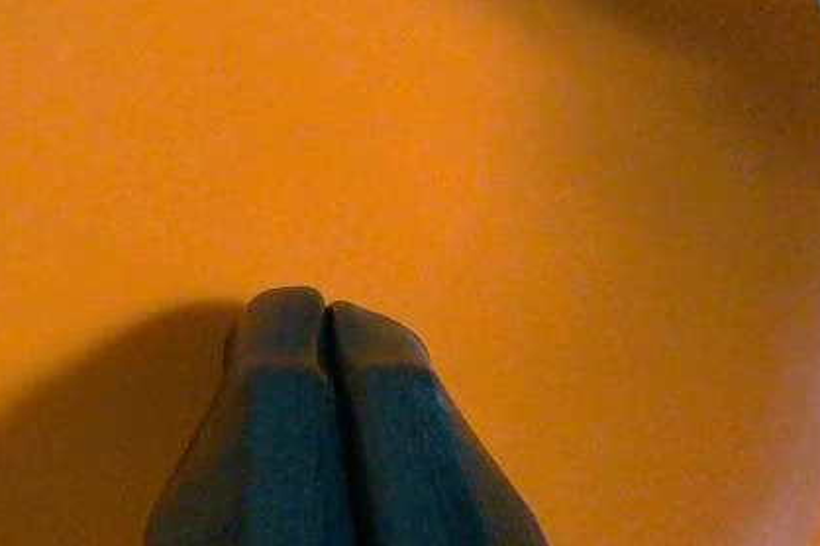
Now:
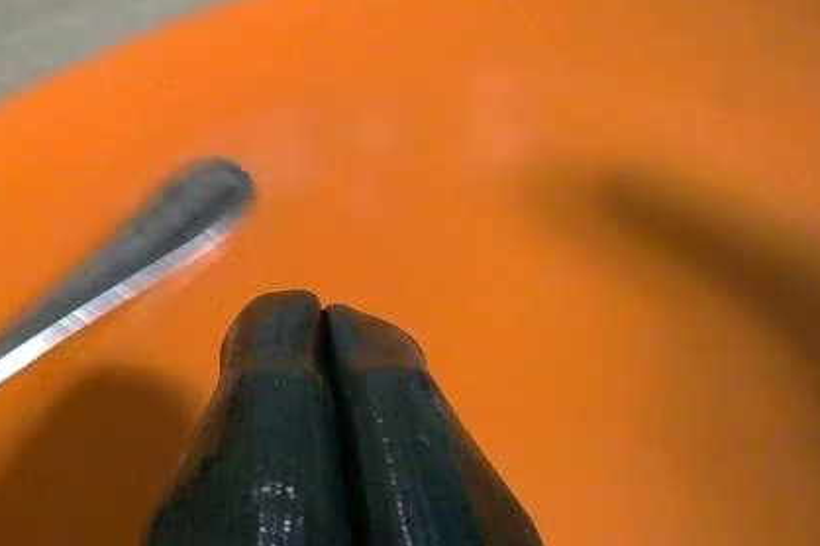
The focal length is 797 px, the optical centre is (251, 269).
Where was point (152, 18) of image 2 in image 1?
out of view
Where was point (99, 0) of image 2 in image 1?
out of view
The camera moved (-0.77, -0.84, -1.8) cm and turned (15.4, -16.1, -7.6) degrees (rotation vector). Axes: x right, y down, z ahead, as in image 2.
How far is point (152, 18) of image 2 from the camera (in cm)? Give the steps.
Same point in image 1: out of view, so can't triangulate
Depth ~ 23.0 cm
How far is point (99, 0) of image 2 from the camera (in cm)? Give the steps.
Same point in image 1: out of view, so can't triangulate
Depth ~ 24.3 cm
